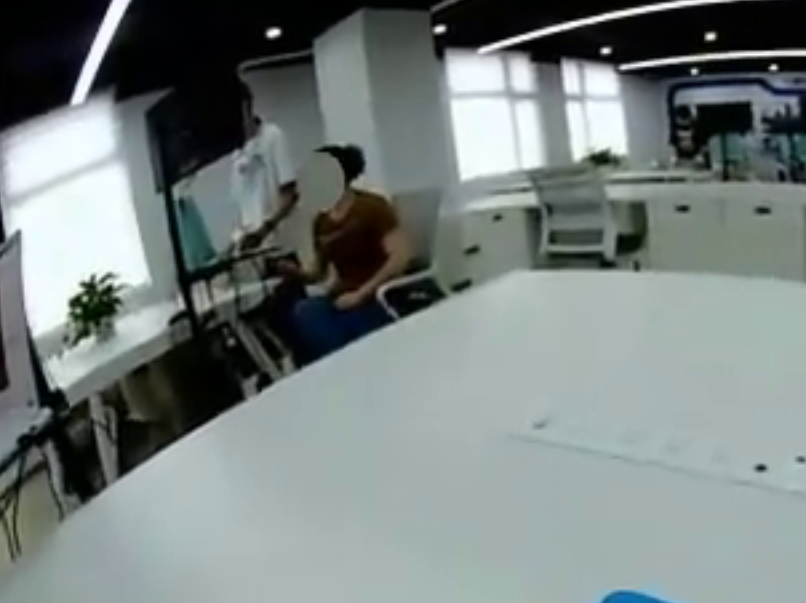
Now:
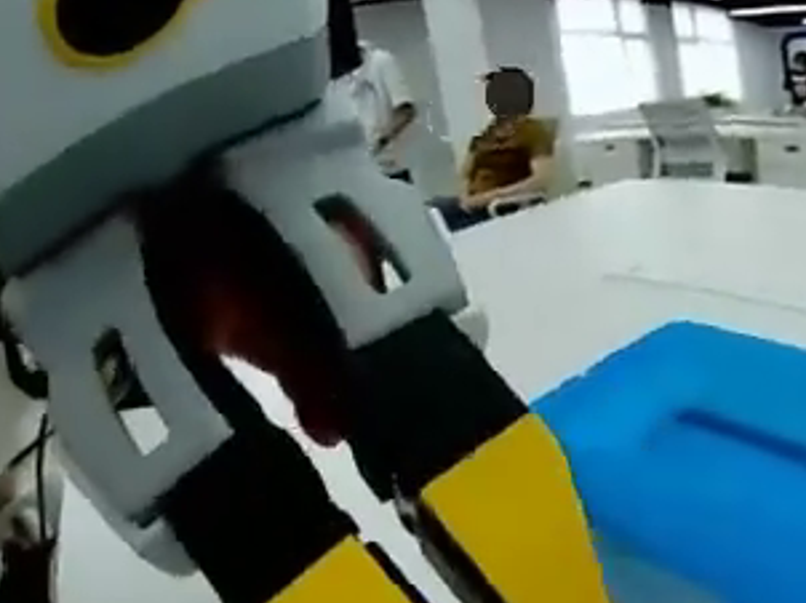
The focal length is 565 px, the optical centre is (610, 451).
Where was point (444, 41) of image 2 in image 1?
[334, 109]
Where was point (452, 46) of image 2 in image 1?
[341, 114]
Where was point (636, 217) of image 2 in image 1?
[539, 338]
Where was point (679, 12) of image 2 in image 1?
[568, 68]
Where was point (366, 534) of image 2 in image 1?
out of view
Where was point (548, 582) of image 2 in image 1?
out of view
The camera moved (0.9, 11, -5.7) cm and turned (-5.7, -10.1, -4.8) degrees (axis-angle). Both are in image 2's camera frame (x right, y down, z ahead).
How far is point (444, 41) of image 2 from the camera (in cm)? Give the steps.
Same point in image 1: (334, 109)
Lens distortion: too large to triangulate
Depth ≈ 351.7 cm
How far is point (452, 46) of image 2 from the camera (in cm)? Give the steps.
Same point in image 1: (341, 114)
Lens distortion: too large to triangulate
Depth ≈ 351.8 cm
